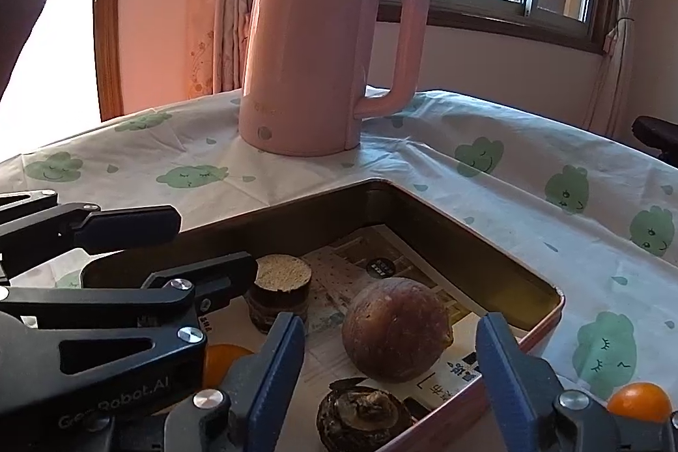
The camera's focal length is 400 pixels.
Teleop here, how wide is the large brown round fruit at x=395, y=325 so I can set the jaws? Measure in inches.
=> about 1.8 inches
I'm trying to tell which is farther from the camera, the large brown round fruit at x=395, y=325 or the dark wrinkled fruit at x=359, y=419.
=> the large brown round fruit
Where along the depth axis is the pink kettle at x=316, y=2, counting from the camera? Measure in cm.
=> about 32.7 centimeters
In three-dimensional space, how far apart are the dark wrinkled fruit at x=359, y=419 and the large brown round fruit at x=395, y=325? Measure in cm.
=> about 4.2 centimeters
